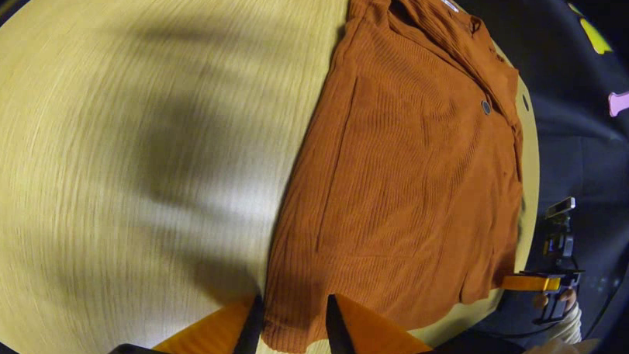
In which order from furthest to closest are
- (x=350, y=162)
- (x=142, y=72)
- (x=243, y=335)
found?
(x=350, y=162), (x=142, y=72), (x=243, y=335)

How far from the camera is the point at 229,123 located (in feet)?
0.438

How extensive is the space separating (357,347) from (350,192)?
10.7 cm

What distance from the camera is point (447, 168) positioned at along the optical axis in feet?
0.685

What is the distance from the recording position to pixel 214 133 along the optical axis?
130 mm

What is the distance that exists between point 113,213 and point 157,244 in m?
0.034

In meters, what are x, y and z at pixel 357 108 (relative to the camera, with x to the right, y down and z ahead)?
(0.030, -0.054, 0.165)

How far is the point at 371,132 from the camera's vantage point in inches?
6.60

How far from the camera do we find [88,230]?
96mm

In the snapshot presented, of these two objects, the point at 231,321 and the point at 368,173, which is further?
the point at 368,173

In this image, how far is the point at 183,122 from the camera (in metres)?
0.122

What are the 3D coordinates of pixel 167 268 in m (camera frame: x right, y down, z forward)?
(-0.084, 0.058, 0.115)

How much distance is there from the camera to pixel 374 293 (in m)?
0.172

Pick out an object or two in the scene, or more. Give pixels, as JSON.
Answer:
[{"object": "rust garment", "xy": [416, 172]}]

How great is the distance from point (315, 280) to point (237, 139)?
0.364 ft

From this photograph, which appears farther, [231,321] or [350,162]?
[350,162]

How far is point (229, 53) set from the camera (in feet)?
0.430

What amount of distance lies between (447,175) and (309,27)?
184mm
